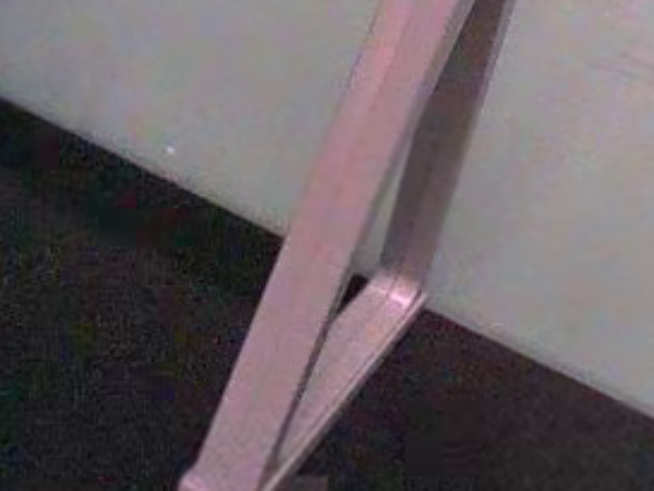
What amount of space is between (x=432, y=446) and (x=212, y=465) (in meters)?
0.097

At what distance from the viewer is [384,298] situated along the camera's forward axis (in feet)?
1.360

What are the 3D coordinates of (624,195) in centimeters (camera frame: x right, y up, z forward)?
(12.8, 2.2, 39.4)

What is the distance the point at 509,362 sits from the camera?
426 mm

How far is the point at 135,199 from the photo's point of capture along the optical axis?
0.459 metres

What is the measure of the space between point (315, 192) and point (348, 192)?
0.034 ft

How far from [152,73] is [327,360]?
182mm

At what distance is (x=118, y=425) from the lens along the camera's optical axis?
33.7 centimetres

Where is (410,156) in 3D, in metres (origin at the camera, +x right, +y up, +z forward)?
(0.035, 0.037, 0.389)

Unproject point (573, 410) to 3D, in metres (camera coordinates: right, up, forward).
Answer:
(0.109, -0.073, 0.409)

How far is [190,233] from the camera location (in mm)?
448

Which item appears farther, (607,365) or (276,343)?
(607,365)

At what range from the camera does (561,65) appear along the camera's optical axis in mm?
385

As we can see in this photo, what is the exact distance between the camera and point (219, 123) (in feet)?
1.535

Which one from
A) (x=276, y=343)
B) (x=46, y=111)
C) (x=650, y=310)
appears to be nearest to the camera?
(x=276, y=343)

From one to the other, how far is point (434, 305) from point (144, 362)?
14.4cm

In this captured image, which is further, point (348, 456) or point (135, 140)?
point (135, 140)

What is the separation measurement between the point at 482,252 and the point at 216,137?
0.142 meters

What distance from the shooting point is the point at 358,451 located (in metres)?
0.355

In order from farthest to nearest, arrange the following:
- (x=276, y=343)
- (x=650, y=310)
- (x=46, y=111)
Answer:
(x=46, y=111), (x=650, y=310), (x=276, y=343)

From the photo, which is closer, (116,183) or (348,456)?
(348,456)

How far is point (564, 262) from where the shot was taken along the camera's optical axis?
16.37 inches

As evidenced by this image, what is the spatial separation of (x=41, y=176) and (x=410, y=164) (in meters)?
0.175
